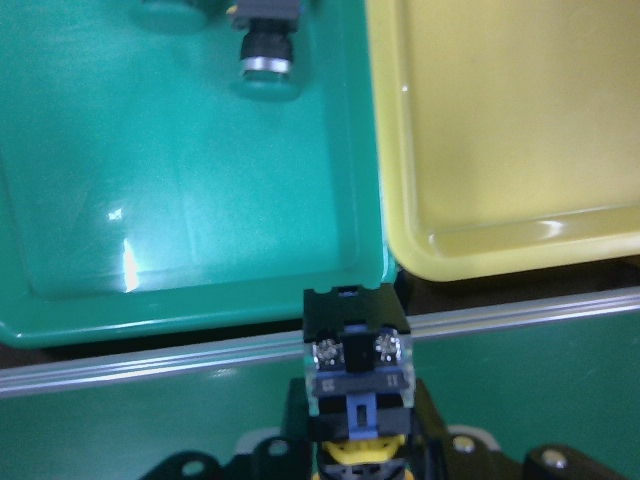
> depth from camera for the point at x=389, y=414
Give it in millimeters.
133 mm.
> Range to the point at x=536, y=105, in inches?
12.2 in.
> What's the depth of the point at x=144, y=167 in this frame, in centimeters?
29.7 cm.
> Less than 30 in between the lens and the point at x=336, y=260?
Yes.
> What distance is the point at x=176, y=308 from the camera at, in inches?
11.5 in.
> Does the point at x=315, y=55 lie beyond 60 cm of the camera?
No.
